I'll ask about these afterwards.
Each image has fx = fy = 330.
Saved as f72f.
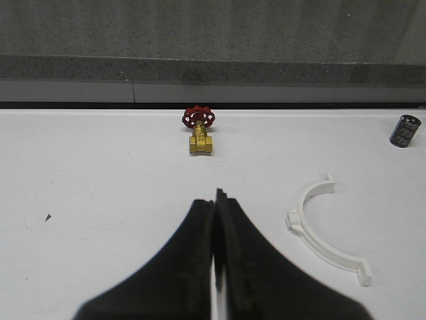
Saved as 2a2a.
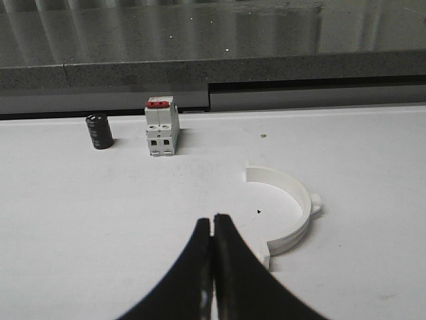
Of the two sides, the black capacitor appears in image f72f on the right.
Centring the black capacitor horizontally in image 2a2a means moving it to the right.
